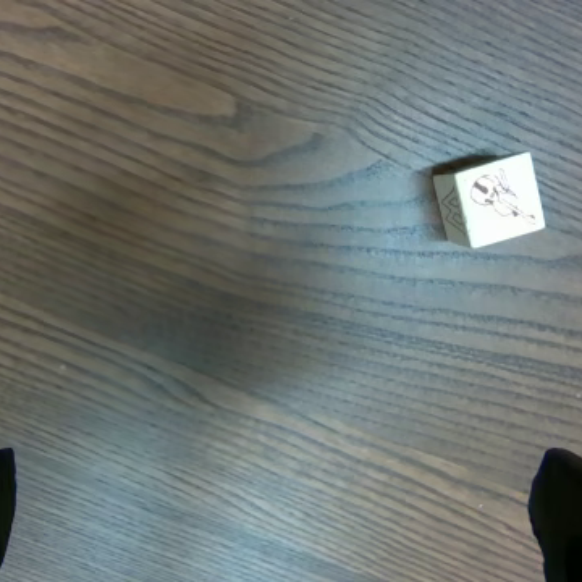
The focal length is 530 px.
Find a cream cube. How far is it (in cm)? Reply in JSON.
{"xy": [489, 199], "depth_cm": 20.3}
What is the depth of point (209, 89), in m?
0.227
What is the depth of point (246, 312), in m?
0.245
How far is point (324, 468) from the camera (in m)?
0.258
